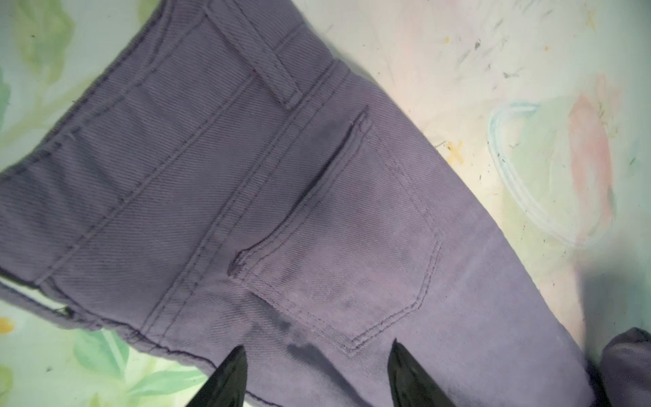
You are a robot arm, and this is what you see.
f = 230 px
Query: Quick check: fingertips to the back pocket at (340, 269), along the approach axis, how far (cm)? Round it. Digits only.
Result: 7
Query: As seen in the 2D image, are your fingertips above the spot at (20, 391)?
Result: yes
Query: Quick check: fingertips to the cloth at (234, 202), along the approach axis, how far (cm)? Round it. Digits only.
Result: 6
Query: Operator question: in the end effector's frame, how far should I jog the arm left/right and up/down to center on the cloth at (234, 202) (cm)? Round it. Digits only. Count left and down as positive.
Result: (5, -3)
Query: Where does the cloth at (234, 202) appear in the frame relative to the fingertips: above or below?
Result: above
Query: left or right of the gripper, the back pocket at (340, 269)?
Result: right
